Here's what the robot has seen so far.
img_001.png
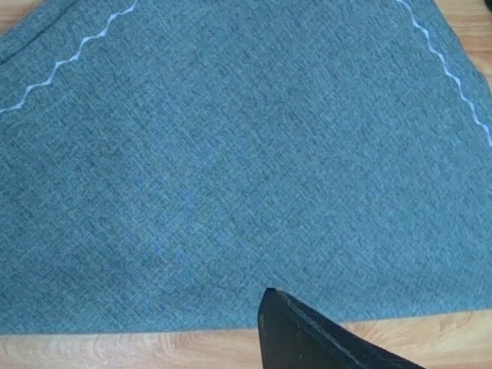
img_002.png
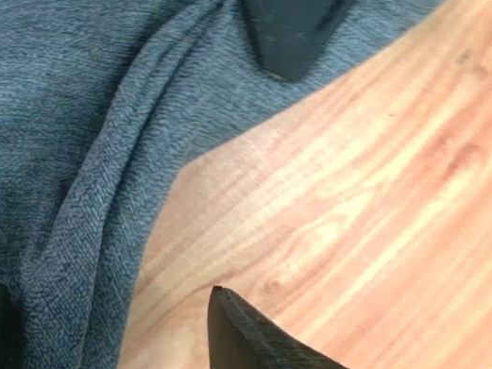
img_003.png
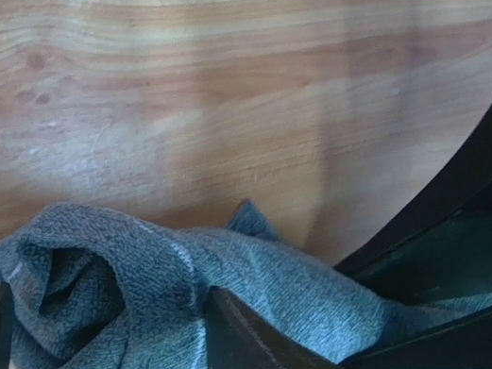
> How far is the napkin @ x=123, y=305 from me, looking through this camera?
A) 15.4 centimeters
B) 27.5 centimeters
A)
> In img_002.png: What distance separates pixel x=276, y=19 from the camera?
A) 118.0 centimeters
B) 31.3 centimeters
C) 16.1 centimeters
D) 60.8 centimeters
C)
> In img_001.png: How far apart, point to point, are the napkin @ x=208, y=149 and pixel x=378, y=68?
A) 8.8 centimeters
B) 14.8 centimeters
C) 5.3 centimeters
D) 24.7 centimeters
B)
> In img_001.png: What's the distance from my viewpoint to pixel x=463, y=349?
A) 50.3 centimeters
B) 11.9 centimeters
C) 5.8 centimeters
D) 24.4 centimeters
A)
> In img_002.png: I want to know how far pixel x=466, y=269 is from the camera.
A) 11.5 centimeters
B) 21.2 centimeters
B)
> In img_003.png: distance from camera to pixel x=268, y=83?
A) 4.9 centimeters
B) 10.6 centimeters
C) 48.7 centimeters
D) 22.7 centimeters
D)
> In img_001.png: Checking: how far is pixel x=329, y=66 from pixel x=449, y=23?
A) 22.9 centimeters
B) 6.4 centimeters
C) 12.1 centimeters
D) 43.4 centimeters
C)
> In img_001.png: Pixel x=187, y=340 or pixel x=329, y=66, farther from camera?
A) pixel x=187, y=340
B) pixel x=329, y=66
B)
